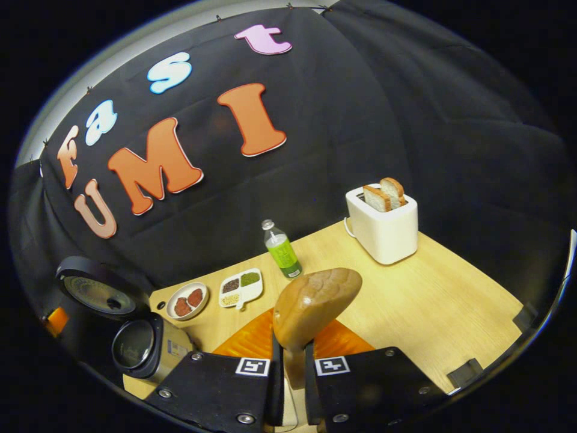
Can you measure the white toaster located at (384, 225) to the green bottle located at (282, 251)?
10.1 in
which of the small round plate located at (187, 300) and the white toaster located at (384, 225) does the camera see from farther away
the small round plate
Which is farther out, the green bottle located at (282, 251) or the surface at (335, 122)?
the surface at (335, 122)
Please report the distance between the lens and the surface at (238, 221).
27.7 in
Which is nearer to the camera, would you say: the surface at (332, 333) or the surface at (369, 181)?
the surface at (332, 333)
